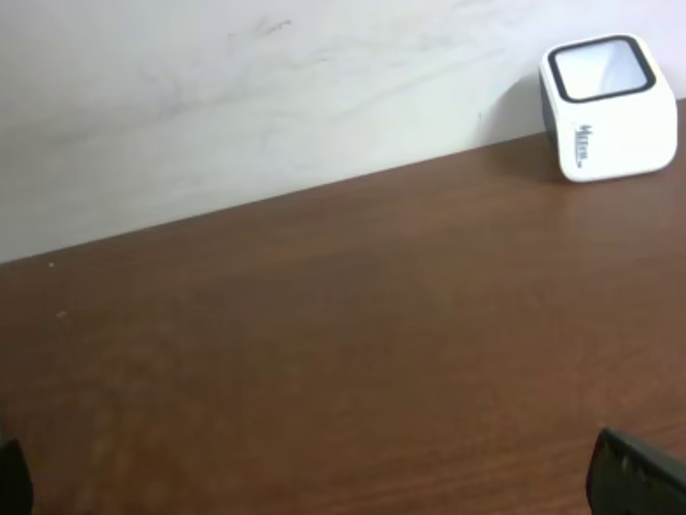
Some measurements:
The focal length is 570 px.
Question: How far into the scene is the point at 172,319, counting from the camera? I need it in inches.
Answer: around 18.5 inches

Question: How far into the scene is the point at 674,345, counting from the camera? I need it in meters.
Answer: around 0.323 meters

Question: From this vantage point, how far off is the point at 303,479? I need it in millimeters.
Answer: around 301 millimeters

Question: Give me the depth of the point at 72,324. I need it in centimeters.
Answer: around 50.2 centimeters

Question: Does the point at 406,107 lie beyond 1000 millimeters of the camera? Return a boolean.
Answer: false

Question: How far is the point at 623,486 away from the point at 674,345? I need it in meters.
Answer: around 0.276 meters

